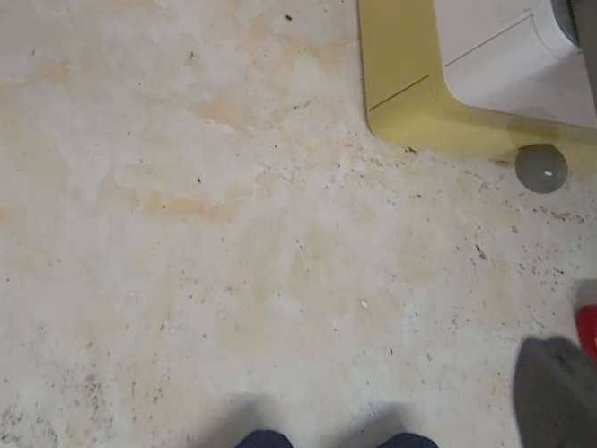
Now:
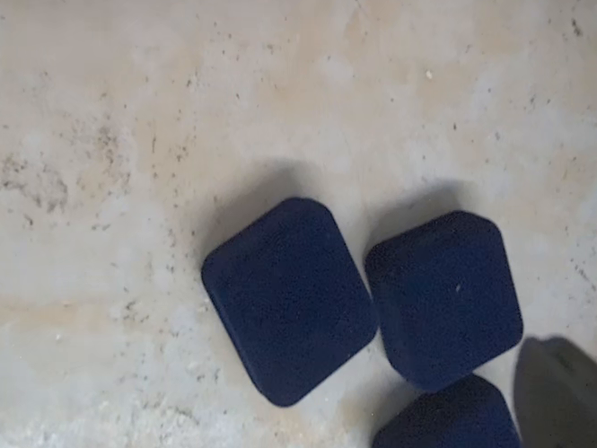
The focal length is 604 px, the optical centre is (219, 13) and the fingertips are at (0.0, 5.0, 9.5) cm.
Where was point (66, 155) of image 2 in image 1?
[57, 404]
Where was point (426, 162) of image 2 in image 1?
[370, 387]
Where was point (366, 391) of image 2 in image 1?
out of view
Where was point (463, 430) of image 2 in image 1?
out of view
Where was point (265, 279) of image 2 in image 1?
out of view
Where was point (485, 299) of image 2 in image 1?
out of view
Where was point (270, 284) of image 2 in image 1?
out of view
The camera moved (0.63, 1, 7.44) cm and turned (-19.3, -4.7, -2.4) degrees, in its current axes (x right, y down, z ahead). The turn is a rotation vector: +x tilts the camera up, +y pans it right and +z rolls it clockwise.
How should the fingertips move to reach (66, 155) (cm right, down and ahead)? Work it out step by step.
In image 1: (57, 404)
Lens distortion: small
Without the rotation = (57, 404) rotated by (19.3, 4.7, 2.4) degrees = (118, 150)
Shift in x = 118 - 66 = 52 px
Pixels from centre = 118 - 219 = -101 px
Depth = (focal length × move right - pixels from centre × move ahead) / shift = (604 × 0.63 - (-101) × 7.44) / 52 = (380.52 - (-751.44)) / 52 = 1131.96 / 52 = 21.8 cm
Right of the camera ≈ -5.5 cm
Down from the camera ≈ 4.8 cm
From the fingertips = (right, down, depth) - fingertips = (-5.5, 4.8, 21.8) - (0.0, 5.0, 9.5) = (-5.5, -0.2, 12.3) cm
Between the fingers? no
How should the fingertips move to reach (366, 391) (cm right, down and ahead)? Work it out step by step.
In image 1: out of view, so can't triangulate
Estimated depth ≈ 25.6 cm
Right of the camera ≈ 6.2 cm
Down from the camera ≈ 15.0 cm
From the fingertips = (right, down, depth) - fingertips = (6.2, 15.0, 25.6) - (0.0, 5.0, 9.5) = (6.2, 10.0, 16.1) cm
Between the fingers? no
